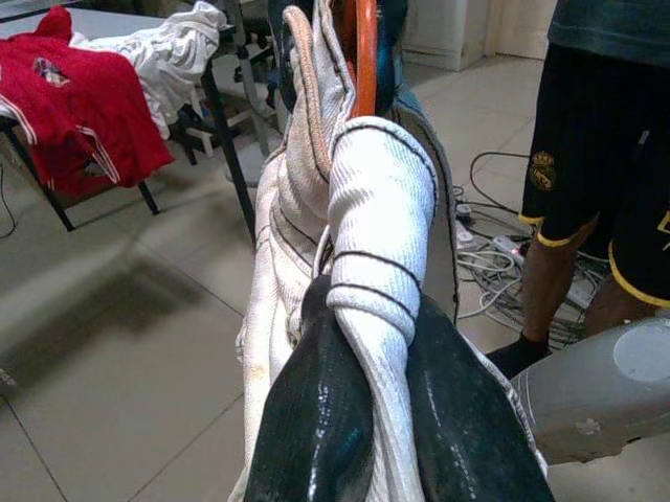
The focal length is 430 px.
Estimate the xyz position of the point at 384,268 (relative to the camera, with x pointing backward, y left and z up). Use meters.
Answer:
(-0.068, -0.007, -0.003)

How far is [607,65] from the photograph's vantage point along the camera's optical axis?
54.3cm

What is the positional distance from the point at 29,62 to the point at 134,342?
682 mm

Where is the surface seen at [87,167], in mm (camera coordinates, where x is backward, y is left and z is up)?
(-754, 454, 151)

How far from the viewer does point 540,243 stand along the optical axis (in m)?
0.76

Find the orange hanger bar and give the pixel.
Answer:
[364, 56]

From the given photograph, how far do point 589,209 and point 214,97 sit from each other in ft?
2.58

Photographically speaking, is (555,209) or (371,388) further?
(555,209)

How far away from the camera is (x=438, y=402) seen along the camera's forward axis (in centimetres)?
6.2

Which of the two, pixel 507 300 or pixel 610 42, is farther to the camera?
pixel 507 300

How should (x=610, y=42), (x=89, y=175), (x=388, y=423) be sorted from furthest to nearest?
1. (x=89, y=175)
2. (x=610, y=42)
3. (x=388, y=423)

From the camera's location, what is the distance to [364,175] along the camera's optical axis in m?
0.08

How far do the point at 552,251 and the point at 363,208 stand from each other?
2.562 feet

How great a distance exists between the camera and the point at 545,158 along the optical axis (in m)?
0.69

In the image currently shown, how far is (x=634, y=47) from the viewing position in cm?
49.8

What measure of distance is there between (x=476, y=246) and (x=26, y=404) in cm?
127.2

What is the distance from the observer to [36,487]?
85.5 cm

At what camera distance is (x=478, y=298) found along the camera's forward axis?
1.19m
